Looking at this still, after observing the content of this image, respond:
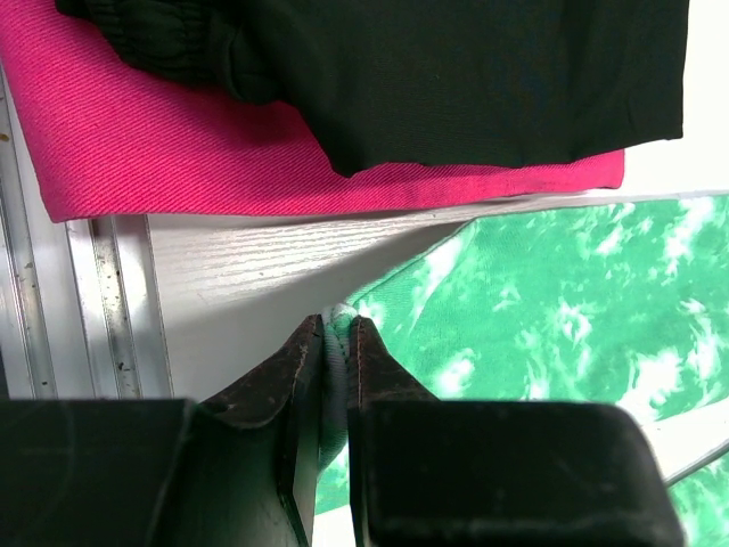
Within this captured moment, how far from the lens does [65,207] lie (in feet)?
0.480

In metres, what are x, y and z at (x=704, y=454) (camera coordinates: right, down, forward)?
(0.293, 0.148, 0.371)

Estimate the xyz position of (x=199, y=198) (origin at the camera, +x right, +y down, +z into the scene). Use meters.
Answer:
(-0.057, -0.029, 0.163)

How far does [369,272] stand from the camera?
9.51 inches

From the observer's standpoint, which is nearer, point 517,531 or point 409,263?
point 517,531

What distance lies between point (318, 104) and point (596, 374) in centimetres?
28.3

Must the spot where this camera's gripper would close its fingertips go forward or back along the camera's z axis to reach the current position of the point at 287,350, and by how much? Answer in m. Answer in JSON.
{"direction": "back", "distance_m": 0.039}

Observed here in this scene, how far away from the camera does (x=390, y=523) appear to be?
29mm

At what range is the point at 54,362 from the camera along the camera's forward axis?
0.203 metres

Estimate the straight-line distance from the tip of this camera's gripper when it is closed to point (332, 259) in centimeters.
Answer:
8.7

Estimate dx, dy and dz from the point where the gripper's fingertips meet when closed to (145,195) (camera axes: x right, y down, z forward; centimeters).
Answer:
(-6.8, -4.5, 0.5)

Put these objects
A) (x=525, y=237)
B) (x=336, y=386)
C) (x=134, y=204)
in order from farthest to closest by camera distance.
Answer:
(x=525, y=237) → (x=134, y=204) → (x=336, y=386)

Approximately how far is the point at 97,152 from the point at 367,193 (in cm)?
10.4

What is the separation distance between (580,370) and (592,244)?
0.089 metres

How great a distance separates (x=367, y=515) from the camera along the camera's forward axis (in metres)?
0.030

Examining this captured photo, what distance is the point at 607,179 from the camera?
0.910 ft

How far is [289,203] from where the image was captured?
0.182 m

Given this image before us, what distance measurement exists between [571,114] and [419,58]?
12.0cm

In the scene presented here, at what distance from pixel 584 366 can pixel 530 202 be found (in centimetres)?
12.2

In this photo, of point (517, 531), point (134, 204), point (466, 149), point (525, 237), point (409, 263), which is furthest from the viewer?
point (525, 237)

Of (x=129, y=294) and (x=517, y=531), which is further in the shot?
(x=129, y=294)

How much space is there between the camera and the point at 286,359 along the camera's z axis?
4.06 inches

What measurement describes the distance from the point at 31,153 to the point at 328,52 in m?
0.105

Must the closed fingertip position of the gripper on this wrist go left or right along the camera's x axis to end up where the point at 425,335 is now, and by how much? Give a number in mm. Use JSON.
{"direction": "right", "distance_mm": 44}

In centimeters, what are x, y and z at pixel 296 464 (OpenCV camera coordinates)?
(-1.0, 3.1, 7.3)

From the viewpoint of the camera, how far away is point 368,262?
0.791 ft

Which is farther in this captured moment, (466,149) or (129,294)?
(129,294)
